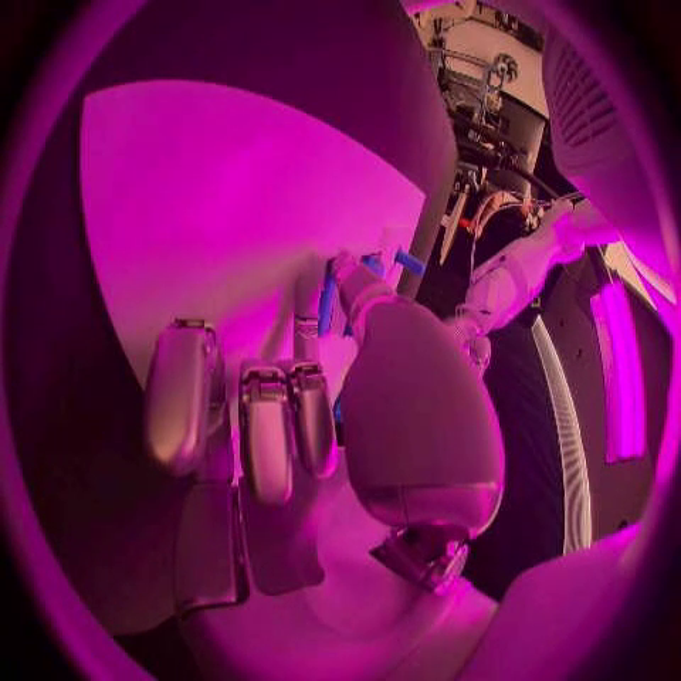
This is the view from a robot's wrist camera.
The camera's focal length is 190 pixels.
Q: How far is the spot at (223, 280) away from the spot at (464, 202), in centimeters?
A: 175.3 centimeters
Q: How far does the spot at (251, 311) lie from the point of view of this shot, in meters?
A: 0.104 meters
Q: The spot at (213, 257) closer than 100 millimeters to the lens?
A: yes
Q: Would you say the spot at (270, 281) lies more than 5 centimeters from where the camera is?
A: yes
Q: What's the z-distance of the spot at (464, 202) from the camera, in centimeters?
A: 116.9 centimeters
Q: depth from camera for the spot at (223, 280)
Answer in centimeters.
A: 8.1 centimeters
